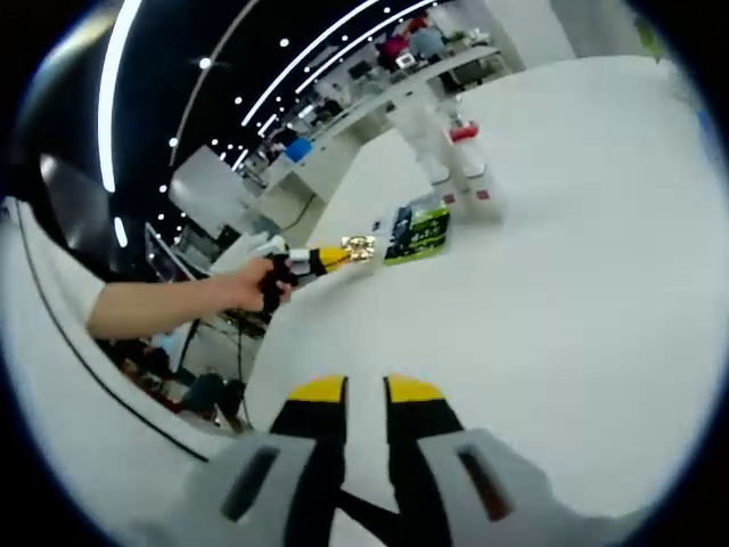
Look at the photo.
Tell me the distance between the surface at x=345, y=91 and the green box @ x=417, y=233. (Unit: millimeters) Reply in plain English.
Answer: The real-world distance between the surface at x=345, y=91 and the green box @ x=417, y=233 is approximately 5930 millimeters.
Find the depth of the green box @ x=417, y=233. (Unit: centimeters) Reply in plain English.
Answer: From the lens, the green box @ x=417, y=233 is about 38.2 centimeters away.
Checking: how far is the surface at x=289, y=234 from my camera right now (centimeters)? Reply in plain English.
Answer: The depth of the surface at x=289, y=234 is 358.1 centimeters.
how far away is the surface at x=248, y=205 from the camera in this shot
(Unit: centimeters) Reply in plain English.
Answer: The z-distance from the camera to the surface at x=248, y=205 is 386.2 centimeters.
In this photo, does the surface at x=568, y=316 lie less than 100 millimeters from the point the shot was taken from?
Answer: No
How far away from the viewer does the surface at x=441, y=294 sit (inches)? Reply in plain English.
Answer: The camera sees the surface at x=441, y=294 at a depth of 11.2 inches.
